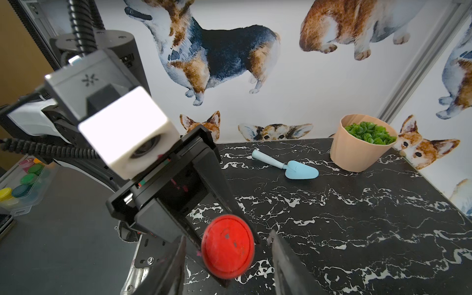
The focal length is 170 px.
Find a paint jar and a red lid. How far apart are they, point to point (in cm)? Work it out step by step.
Paint jar: at (35, 169), depth ≈ 48.6 cm
Red lid: at (228, 240), depth ≈ 9.8 cm
Offset in the image plane ≈ 57.3 cm
Depth offset = 48.6 - 9.8 = 38.8 cm
Straight-line distance = √(offset in the image plane² + depth offset²) = √(57.3² + 38.8²) = 69.2 cm
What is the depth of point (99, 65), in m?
0.07
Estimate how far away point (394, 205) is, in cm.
42.9
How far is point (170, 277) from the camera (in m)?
0.07
